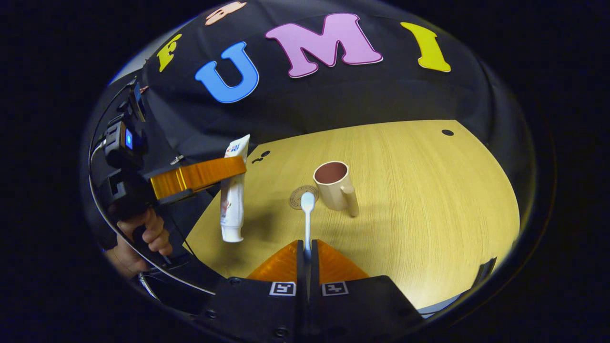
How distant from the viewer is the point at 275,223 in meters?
0.374

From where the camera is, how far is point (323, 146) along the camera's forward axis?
0.596m

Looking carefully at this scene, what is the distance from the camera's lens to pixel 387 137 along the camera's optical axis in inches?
19.17

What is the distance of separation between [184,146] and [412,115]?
1.240 meters

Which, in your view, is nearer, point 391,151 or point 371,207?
point 371,207

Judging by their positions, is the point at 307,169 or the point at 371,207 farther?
the point at 307,169

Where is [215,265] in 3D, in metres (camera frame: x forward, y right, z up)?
(0.317, -0.267, -0.298)

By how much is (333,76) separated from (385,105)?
24.3 centimetres

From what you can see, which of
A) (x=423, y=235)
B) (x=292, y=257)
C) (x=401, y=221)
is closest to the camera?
(x=292, y=257)

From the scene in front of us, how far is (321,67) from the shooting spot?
420 mm

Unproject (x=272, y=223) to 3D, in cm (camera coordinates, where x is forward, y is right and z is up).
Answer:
(37.8, -8.8, -14.1)

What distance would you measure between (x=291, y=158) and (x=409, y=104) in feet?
1.834

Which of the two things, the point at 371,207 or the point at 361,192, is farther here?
the point at 361,192

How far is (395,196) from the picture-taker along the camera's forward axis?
301 mm

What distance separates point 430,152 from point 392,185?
19.7 cm

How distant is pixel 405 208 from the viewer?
26.6cm

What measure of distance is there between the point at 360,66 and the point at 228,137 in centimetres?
80.7

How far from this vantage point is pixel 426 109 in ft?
1.400

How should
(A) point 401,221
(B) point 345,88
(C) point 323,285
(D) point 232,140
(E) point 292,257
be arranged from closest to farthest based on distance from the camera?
(C) point 323,285
(E) point 292,257
(A) point 401,221
(B) point 345,88
(D) point 232,140

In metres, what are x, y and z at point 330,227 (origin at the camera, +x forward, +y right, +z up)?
(0.309, 0.054, -0.126)

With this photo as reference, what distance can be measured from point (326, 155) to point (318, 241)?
43.8cm

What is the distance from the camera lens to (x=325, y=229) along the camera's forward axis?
0.308 meters

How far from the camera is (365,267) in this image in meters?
0.207
